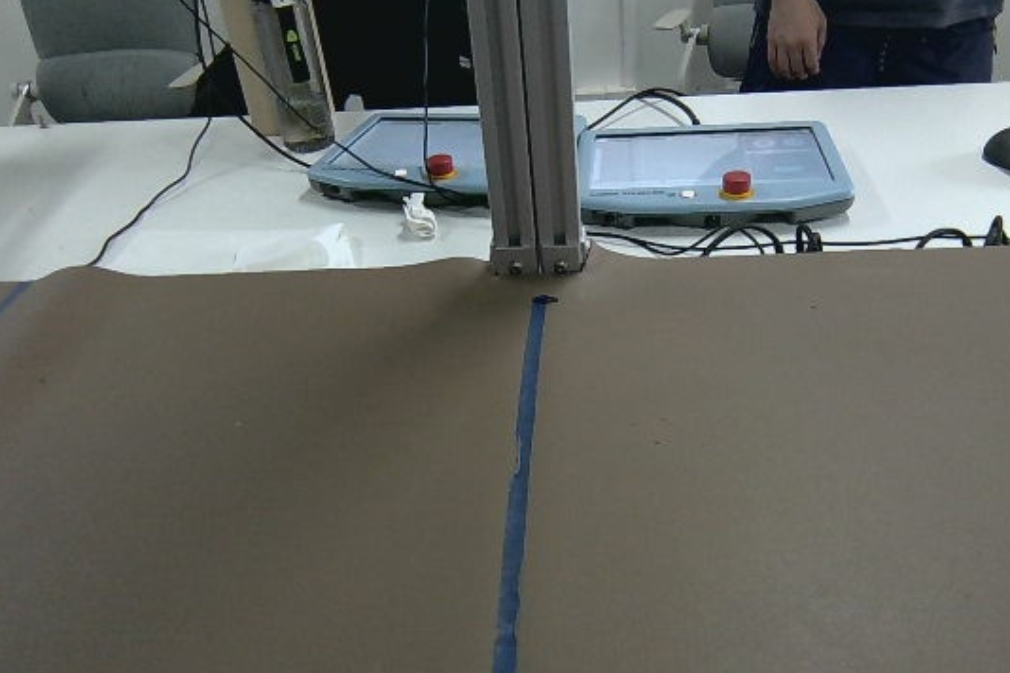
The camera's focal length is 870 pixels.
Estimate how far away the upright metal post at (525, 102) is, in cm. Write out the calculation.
Real size ≈ 5.9 cm
Endpoints: (480, 106), (572, 98)
Apparent size = √((572 − 480)² + (106 − 98)²) = 92 px
Distance from the camera = focal length × real size / apparent size = 870 × 5.9 / 92 = 55.8 cm
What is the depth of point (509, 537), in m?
0.43
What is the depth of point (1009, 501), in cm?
43.4
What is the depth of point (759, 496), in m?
0.45
